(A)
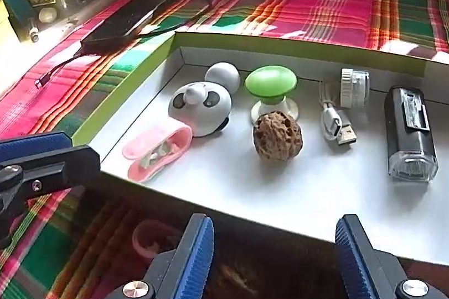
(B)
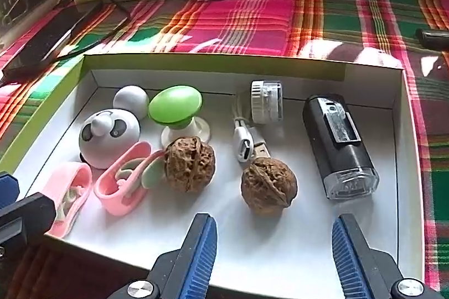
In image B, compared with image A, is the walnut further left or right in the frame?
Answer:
left
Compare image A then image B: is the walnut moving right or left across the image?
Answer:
left
